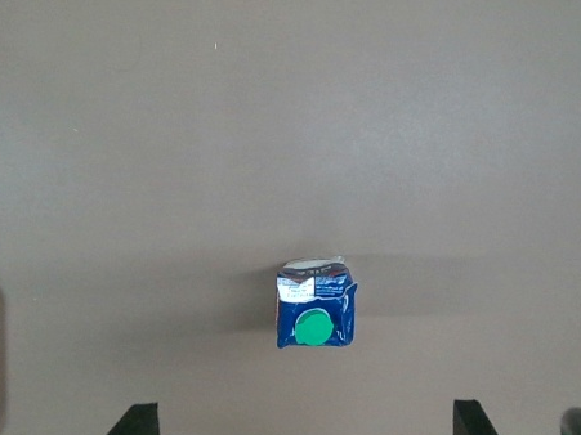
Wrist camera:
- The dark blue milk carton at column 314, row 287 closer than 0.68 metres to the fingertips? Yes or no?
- yes
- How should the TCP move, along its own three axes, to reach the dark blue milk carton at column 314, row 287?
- left: 0.008 metres / down: 0.025 metres / forward: 0.279 metres
